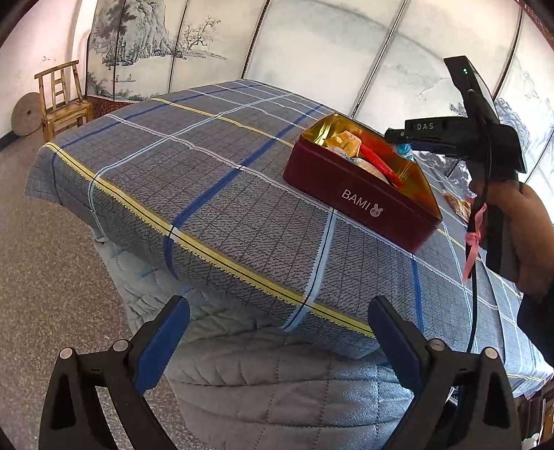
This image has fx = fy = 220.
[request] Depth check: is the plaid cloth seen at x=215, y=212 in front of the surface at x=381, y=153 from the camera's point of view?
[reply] yes
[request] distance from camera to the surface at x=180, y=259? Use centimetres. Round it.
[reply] 15
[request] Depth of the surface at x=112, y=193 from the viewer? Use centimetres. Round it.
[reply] 15
